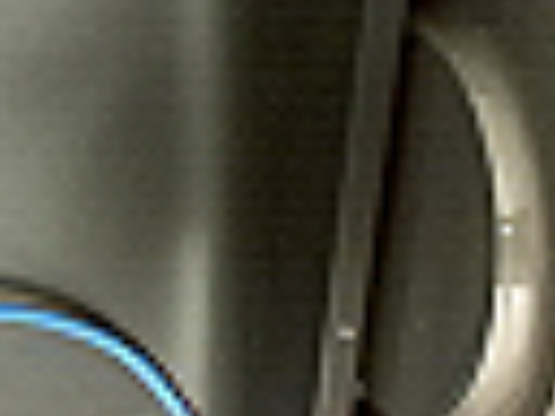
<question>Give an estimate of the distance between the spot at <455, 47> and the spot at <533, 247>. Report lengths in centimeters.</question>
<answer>Estimated: 4.7 centimetres.</answer>
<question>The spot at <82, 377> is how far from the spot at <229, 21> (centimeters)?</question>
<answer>I get 10.5 centimetres.</answer>
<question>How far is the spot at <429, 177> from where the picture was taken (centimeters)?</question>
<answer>Approximately 17.8 centimetres.</answer>
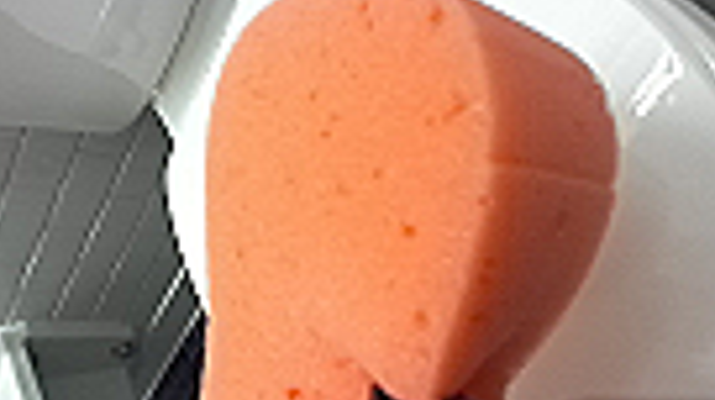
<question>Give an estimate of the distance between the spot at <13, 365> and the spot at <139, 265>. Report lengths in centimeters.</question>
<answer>Estimated: 27.2 centimetres.</answer>
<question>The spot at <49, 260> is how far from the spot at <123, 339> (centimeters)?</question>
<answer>I get 28.7 centimetres.</answer>
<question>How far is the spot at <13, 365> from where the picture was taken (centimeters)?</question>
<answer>Approximately 77.4 centimetres.</answer>
